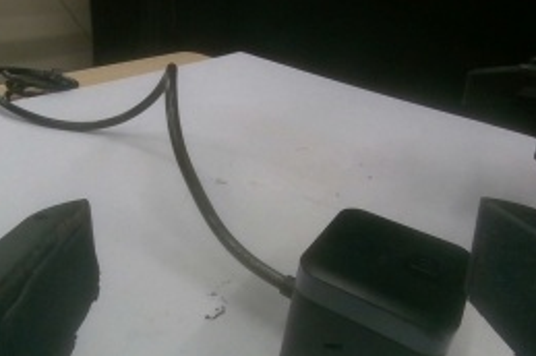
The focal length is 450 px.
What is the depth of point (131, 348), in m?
0.20
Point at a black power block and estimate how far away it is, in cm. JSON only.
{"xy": [379, 294], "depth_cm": 15.9}
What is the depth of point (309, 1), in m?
1.04
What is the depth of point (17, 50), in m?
1.46
